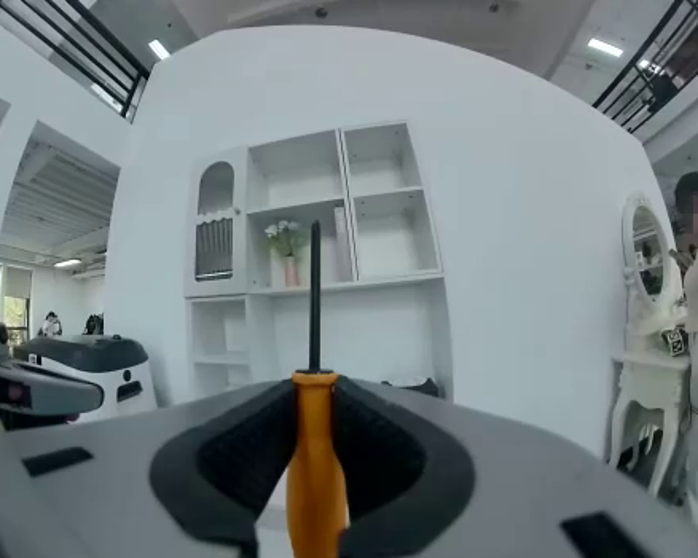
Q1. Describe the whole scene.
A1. A black gripper holds a tool with an orange handle and a dark shaft, pointing upward in front of the camera. Behind it is a white wall with a white shelving unit that holds a vase of flowers. A white vanity with an oval mirror stands on the right, and a black-and-white machine is on the left.

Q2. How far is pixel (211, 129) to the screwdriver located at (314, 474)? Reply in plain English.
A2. About 168.6 cm, straight-line.

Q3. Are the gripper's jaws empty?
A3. No, they are holding something.

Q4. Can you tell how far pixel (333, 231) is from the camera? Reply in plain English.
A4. It's roughly 106.2 cm from the lens.

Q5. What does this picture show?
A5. It shows a gripper holding up a screwdriver in a bright indoor space with white furniture.

